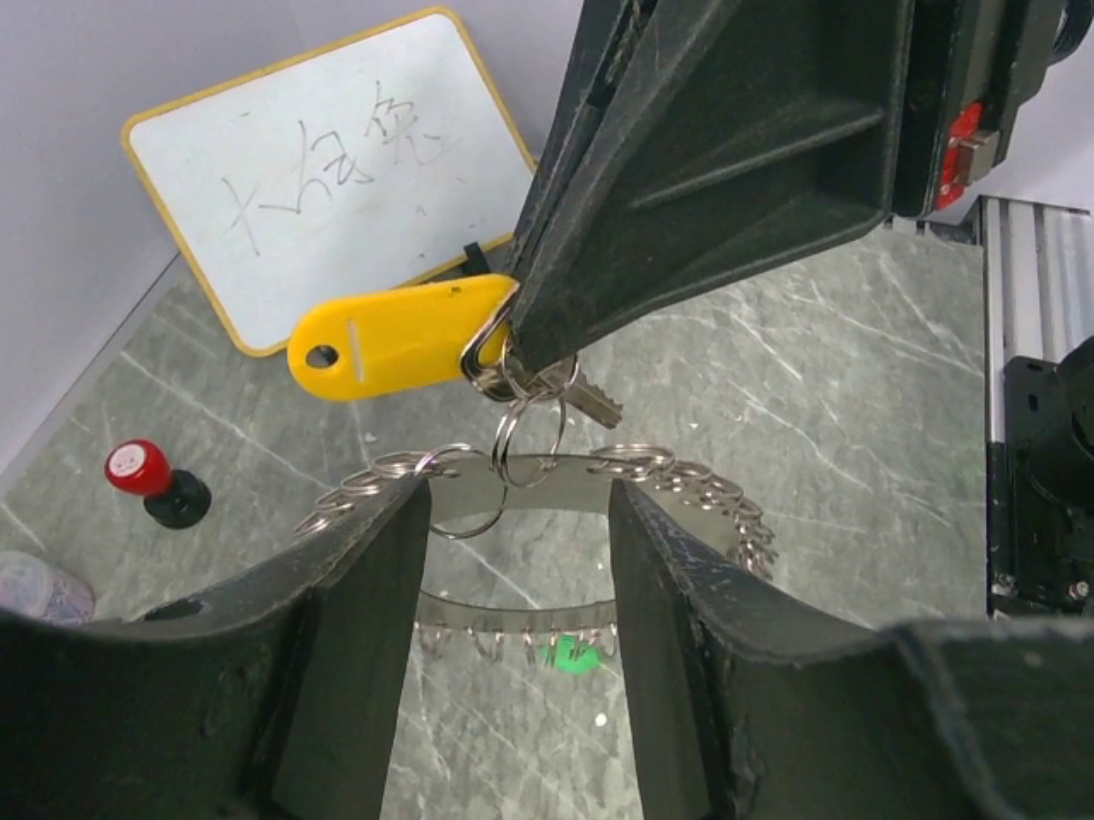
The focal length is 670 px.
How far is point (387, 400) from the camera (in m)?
0.543
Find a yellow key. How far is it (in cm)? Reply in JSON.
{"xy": [402, 339], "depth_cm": 12.6}
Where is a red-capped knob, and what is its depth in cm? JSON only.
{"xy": [146, 474], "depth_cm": 43.8}
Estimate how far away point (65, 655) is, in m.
0.042
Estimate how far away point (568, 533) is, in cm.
47.6
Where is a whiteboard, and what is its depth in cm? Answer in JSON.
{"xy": [325, 171], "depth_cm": 55.8}
